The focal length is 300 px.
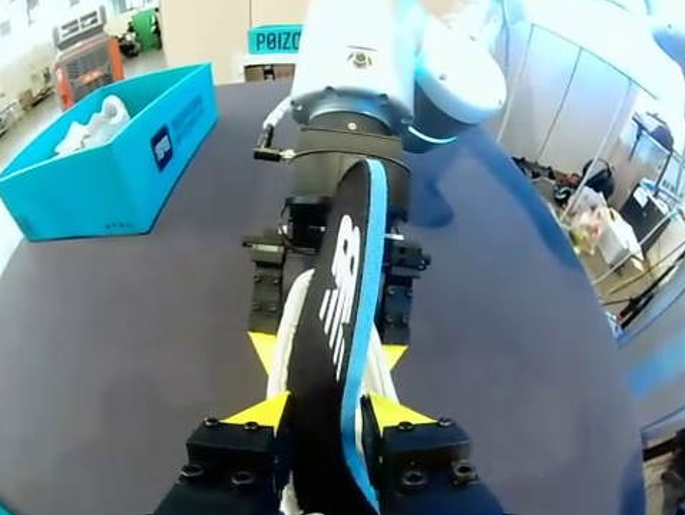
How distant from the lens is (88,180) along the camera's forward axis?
260 mm

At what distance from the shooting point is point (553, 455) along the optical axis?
19.7cm

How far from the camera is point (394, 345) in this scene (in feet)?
0.69

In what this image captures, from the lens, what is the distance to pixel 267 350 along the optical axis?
0.20 meters

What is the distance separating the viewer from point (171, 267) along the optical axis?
1.014 feet

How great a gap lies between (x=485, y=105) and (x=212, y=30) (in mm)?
2327

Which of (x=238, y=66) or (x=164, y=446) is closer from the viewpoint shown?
(x=164, y=446)

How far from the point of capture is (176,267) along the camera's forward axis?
1.017 feet

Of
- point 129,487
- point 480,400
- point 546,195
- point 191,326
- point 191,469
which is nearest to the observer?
point 191,469

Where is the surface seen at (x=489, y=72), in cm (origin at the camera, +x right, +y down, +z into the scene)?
(14.4, -18.2, 23.0)

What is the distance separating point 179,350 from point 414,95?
330 millimetres

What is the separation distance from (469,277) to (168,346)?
335 millimetres

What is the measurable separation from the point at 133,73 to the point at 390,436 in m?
5.22

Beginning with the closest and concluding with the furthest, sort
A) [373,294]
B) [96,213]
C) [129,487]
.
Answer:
[373,294] < [129,487] < [96,213]

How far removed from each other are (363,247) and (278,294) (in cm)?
12.3

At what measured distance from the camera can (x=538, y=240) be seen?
399mm

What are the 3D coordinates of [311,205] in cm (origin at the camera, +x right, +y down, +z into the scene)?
(-1.7, -2.8, 16.5)

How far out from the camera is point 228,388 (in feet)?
0.76

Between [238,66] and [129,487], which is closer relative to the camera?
[129,487]

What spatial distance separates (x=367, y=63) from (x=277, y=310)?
0.604ft

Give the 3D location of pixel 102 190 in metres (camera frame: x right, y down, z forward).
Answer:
(-0.289, -0.089, 0.277)

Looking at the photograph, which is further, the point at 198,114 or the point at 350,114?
the point at 198,114

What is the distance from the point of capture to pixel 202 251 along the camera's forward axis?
0.33 m
